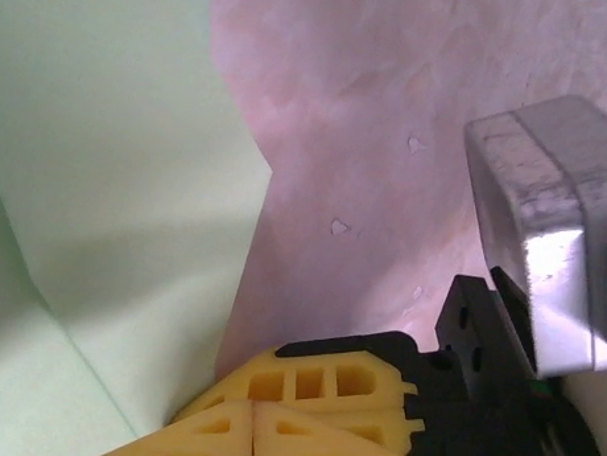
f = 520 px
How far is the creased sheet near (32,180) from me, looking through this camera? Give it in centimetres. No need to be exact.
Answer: That's 9 cm.
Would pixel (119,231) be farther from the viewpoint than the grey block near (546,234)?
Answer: yes
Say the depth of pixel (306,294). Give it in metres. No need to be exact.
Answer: Roughly 0.17 m.
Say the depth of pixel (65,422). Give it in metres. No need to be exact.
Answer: 0.11 m from the camera.
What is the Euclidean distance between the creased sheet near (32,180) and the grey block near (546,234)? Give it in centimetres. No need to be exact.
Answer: Best guess: 9 cm.
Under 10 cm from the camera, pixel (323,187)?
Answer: no
